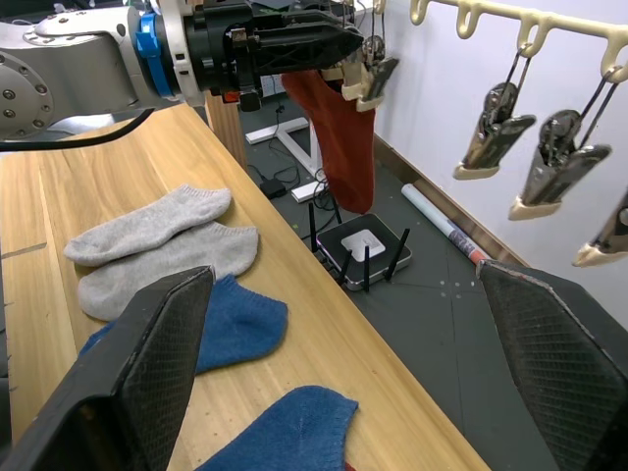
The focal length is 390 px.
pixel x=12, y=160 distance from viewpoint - 0.54 m.
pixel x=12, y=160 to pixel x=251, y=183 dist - 0.36 m.
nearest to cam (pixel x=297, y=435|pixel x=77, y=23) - Pixel x=77, y=23.
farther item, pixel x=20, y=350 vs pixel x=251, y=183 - Pixel x=251, y=183.
